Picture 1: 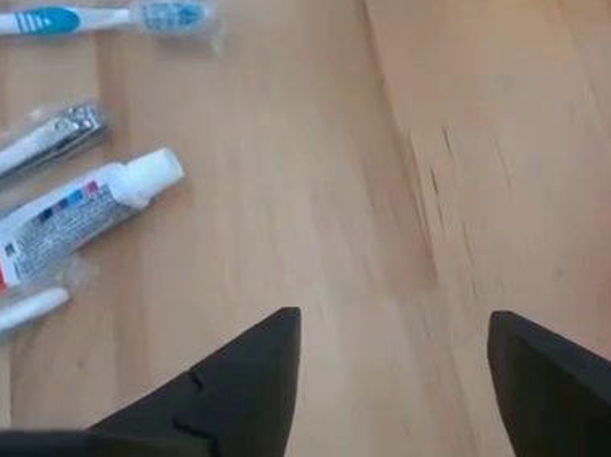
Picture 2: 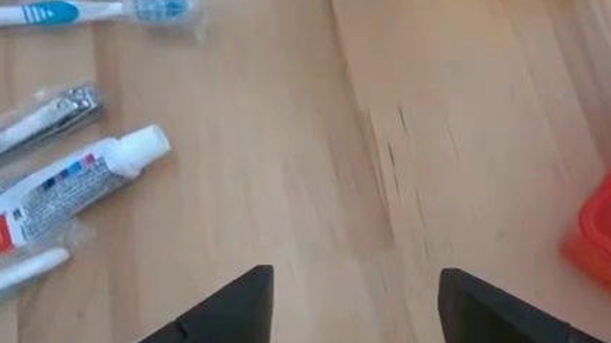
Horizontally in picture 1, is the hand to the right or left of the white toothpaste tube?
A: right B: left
A
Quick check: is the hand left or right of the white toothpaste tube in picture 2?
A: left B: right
B
